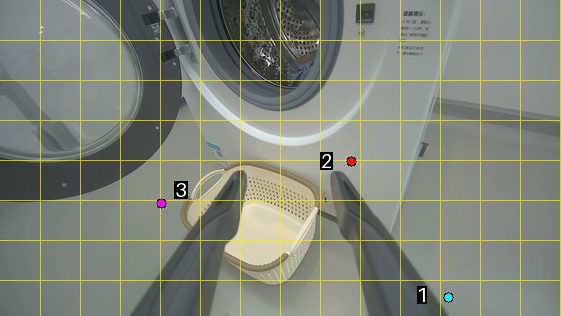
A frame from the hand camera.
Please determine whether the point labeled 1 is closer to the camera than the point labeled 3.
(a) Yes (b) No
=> a
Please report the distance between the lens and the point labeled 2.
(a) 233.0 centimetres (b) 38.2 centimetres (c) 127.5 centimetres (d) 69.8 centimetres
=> b
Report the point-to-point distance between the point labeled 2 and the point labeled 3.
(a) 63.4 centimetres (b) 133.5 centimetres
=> a
